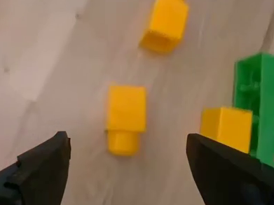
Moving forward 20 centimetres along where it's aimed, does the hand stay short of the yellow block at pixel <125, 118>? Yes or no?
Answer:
no
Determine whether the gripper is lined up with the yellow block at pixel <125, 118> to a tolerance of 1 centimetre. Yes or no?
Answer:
no
